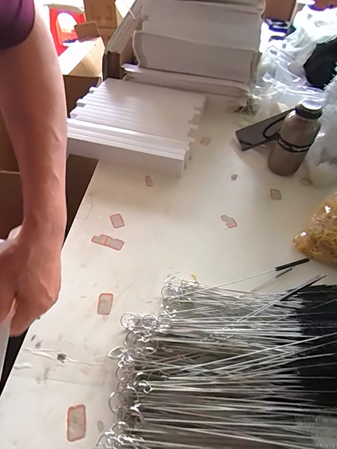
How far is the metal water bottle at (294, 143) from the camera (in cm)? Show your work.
Opposite edges: (314, 101), (276, 174)
True size ~ 19.0 cm
Size in the image = sqrt((314 - 276)**2 + (174 - 101)**2) = 82 px
Focal length ~ 270 px
Distance = focal length * true size / size in the image = 270 * 19.0 / 82 = 62.6 cm
